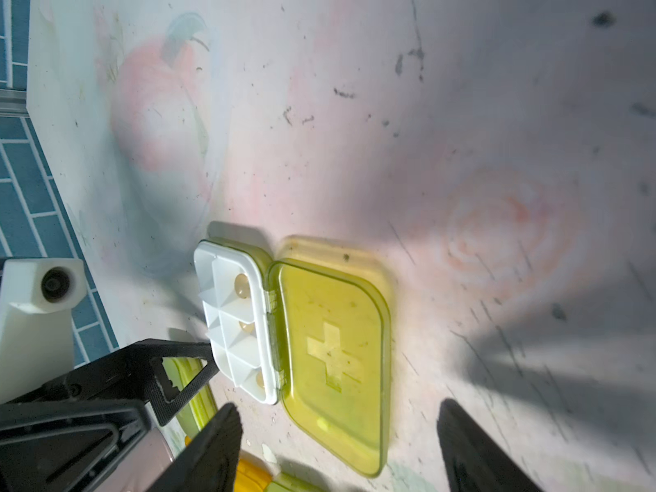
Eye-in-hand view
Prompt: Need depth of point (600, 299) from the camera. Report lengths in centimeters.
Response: ~7.2 centimeters.

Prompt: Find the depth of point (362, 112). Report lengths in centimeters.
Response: ~10.2 centimeters.

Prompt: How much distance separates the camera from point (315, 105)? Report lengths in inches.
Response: ~4.5 inches.

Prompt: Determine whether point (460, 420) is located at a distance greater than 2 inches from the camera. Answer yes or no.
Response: Yes.

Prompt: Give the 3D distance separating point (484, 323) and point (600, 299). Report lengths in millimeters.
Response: ~30 millimeters.

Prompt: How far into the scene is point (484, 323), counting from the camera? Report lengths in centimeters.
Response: ~9.2 centimeters.

